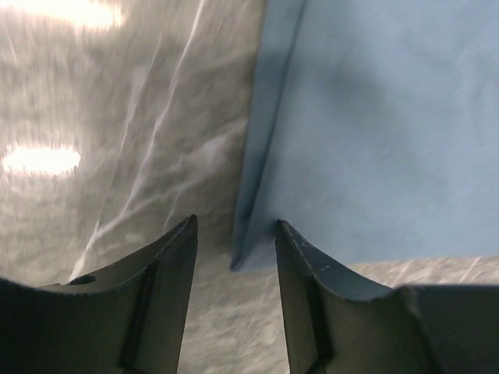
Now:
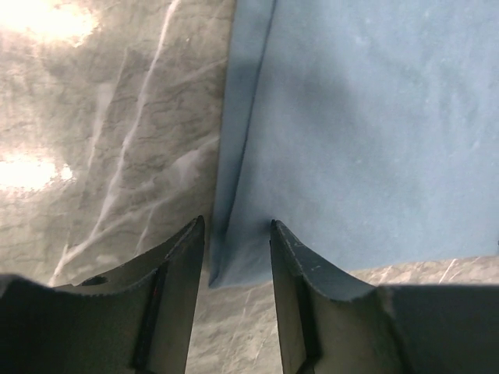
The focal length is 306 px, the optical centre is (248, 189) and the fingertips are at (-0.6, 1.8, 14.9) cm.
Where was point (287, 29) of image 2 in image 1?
[319, 13]
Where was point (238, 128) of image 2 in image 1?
[265, 115]
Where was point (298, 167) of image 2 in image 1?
[323, 156]
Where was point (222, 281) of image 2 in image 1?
[244, 265]
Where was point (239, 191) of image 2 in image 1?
[264, 177]
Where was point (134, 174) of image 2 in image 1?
[163, 156]
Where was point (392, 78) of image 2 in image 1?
[423, 67]
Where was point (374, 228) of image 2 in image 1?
[396, 221]
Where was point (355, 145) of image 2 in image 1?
[381, 135]
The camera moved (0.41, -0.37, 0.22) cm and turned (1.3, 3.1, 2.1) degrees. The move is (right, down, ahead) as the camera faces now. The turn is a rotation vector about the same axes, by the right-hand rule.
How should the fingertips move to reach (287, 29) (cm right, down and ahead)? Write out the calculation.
In image 1: (319, 13)
Lens distortion: small
With the camera's turn undone = (319, 13) rotated by (-1.3, -3.1, -2.1) degrees = (295, 22)
Parallax in x = 295 - 287 = 8 px, too small to triangulate
Estimated depth: about 13.4 cm
Right of the camera = (x - centre x) * depth / focal length = (287 - 248) * 13.4 / 306 = 1.7 cm
Down from the camera = (y - centre y) * depth / focal length = (29 - 189) * 13.4 / 306 = -7.0 cm
From the fingertips = (right, down, depth) - fingertips = (1.7, -7.0, 13.4) - (-0.6, 1.8, 14.9) = (2.3, -8.8, -1.5) cm
Between the fingers? no
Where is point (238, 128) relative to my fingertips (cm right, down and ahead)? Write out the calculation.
In image 1: (265, 115)
Lens distortion: small
With the camera's turn undone = (265, 115) rotated by (-1.3, -3.1, -2.1) degrees = (246, 122)
Parallax in x = 246 - 238 = 8 px, too small to triangulate
Estimated depth: about 14.2 cm
Right of the camera = (x - centre x) * depth / focal length = (238 - 248) * 14.2 / 306 = -0.5 cm
Down from the camera = (y - centre y) * depth / focal length = (128 - 189) * 14.2 / 306 = -2.8 cm
From the fingertips = (right, down, depth) - fingertips = (-0.5, -2.8, 14.2) - (-0.6, 1.8, 14.9) = (0.1, -4.6, -0.7) cm
Between the fingers? no
